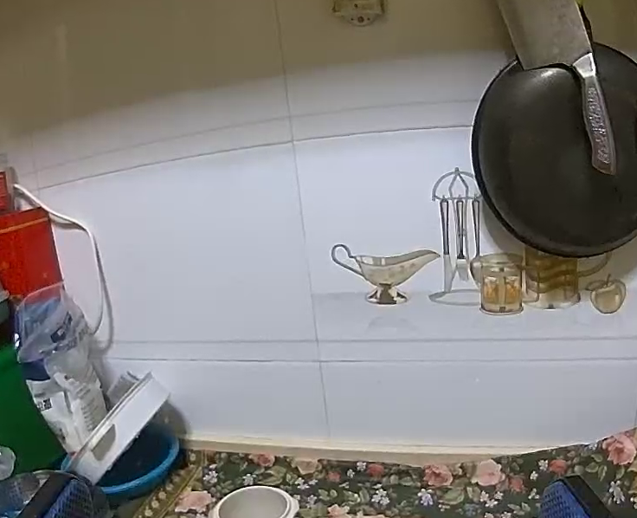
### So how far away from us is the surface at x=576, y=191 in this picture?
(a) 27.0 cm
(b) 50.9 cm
b

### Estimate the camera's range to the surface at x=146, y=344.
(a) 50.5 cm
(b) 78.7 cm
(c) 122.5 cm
b

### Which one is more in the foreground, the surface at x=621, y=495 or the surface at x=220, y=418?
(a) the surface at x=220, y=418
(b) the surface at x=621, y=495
b

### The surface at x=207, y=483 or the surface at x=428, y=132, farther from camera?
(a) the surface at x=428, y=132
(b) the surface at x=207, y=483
b

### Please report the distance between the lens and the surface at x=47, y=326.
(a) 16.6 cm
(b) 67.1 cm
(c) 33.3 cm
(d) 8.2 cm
b

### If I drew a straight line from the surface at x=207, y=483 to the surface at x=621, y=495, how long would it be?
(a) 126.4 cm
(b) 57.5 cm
b

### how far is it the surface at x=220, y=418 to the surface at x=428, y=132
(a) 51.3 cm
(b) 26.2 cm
a

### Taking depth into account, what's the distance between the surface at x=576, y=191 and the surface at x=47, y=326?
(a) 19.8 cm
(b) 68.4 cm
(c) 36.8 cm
b

